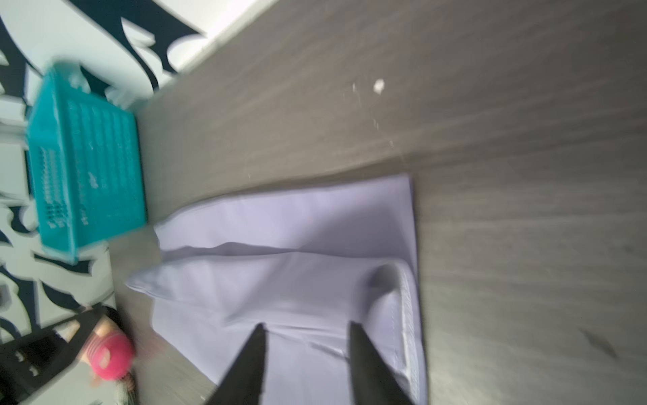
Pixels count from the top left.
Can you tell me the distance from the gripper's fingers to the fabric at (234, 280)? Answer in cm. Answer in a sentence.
The fabric at (234, 280) is 19.9 centimeters away.

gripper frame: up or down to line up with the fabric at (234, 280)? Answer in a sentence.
You'd move down.

